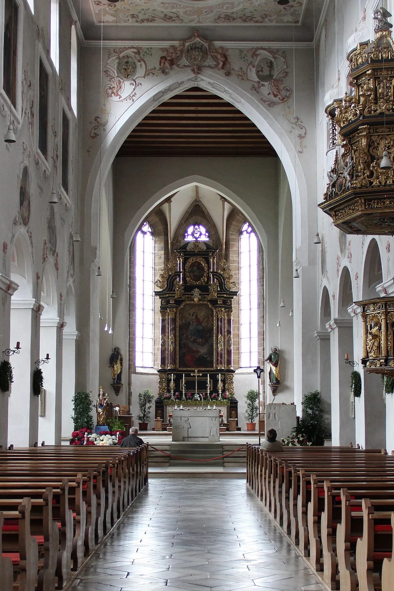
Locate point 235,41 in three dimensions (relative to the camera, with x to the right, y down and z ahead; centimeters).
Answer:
(93, -609, 1927)

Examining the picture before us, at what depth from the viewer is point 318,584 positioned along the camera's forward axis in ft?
19.7

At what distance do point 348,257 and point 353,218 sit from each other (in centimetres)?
572

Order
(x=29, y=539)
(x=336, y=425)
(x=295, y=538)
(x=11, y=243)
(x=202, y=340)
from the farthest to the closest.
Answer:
(x=202, y=340) > (x=336, y=425) > (x=11, y=243) > (x=295, y=538) > (x=29, y=539)

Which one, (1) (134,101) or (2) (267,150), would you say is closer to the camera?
(1) (134,101)

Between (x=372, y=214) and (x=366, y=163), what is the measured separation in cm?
58

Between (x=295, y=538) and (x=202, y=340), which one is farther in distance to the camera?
(x=202, y=340)

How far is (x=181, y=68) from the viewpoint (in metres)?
19.1

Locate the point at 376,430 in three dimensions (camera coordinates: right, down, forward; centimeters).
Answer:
(300, 226, 1312)

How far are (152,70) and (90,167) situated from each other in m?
2.79

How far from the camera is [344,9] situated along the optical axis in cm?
1548

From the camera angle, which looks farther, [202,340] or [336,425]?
[202,340]

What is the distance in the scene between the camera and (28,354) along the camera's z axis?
12.9 meters

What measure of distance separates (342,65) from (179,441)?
1021cm

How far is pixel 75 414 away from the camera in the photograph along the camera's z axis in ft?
57.7

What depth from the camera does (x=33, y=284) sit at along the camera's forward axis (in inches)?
522

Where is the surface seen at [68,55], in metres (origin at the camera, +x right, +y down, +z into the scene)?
(-2.74, -5.11, 17.13)

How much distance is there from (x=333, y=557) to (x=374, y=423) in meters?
7.46

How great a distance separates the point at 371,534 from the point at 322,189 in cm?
1397

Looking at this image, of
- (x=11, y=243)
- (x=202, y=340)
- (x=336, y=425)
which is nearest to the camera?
(x=11, y=243)

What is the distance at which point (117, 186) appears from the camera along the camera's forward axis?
25698mm

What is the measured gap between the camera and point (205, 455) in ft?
64.2

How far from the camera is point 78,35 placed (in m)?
18.6
